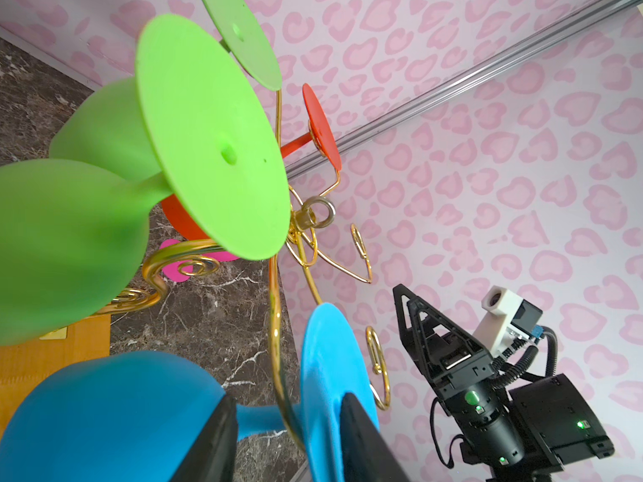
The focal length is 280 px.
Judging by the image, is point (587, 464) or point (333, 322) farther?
point (587, 464)

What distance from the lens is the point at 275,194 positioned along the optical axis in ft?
0.385

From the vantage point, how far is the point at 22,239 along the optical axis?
0.101 m

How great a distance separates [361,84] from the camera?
695 millimetres

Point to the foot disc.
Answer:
[326, 366]

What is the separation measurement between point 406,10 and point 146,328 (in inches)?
27.08

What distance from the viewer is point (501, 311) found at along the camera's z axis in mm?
355

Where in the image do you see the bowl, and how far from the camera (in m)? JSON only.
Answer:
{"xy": [102, 423], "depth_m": 0.110}

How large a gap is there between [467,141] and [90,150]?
817 millimetres

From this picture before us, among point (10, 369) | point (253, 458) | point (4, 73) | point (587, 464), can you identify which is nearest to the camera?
point (10, 369)

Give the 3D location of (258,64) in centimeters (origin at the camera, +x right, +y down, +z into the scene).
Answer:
(-4.0, -10.1, 17.3)

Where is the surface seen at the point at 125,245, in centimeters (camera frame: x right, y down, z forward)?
(-9.3, 0.2, 12.4)

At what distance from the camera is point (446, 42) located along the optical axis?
666 millimetres

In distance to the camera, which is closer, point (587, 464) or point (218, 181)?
point (218, 181)

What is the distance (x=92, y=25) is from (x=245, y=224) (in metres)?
0.518

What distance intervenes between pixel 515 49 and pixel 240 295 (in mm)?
835

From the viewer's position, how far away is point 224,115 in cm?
9.7

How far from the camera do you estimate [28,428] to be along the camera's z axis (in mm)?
112

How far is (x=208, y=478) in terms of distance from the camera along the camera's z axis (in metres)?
0.059
